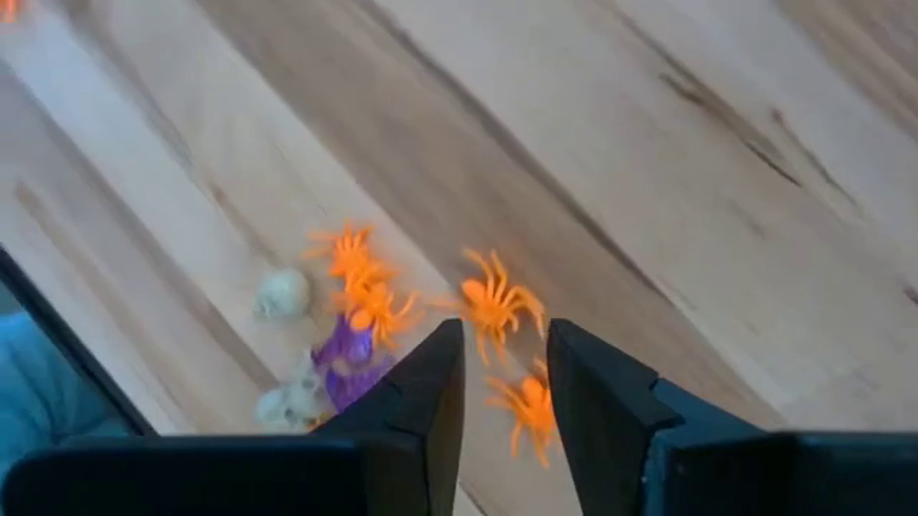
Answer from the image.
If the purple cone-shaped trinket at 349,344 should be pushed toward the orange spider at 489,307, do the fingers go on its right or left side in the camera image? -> Left.
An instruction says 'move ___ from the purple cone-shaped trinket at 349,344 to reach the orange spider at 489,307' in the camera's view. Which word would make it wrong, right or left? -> Left.
